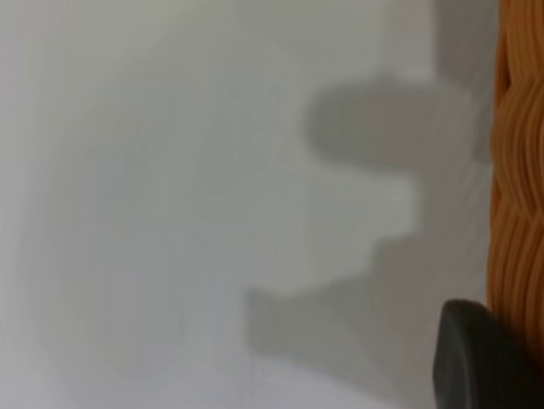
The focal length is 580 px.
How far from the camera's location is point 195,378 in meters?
0.226

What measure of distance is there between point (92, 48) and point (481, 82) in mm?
139

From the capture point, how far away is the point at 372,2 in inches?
7.71

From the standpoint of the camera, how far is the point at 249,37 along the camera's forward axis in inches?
8.14

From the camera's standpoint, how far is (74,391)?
24.1 centimetres

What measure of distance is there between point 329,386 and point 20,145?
5.94 inches

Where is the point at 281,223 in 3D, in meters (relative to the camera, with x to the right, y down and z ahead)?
(0.003, 0.007, 0.211)

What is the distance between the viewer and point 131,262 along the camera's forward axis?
0.228 metres

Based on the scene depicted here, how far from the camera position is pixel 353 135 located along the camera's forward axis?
0.663ft

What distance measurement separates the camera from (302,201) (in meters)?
0.208

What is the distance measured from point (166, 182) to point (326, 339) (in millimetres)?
83

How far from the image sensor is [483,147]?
192mm

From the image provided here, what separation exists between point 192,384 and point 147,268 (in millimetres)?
48

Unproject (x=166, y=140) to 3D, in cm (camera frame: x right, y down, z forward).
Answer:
(-3.9, -2.4, 21.8)

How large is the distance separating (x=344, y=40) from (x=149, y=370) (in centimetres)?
14.5

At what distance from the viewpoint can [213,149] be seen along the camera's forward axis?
0.214m

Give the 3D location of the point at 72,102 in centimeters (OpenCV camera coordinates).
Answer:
(-7.6, -3.9, 22.6)

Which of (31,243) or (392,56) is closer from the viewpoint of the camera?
(392,56)

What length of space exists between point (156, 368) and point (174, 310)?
0.025 meters

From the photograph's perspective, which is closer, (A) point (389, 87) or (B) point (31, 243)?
(A) point (389, 87)
